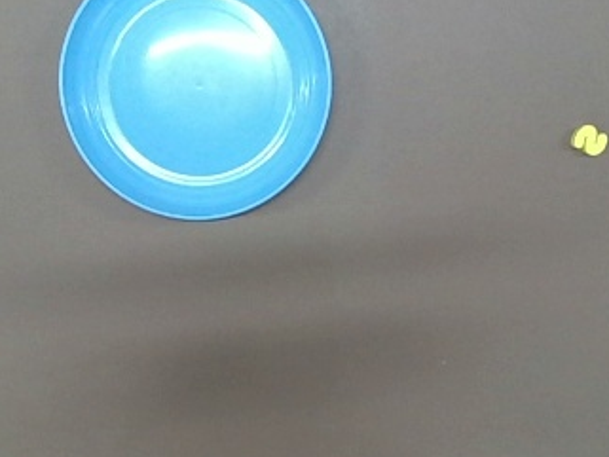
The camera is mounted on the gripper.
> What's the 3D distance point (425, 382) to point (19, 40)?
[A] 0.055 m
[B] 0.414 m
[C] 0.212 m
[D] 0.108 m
B
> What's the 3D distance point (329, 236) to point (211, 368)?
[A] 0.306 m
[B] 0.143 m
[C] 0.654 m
B
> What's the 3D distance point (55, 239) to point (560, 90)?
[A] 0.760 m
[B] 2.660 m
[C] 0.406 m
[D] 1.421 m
C
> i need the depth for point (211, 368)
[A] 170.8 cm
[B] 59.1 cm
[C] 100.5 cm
B
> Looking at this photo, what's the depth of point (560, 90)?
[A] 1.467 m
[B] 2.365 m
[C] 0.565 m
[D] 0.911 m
C
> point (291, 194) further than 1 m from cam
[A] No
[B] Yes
A
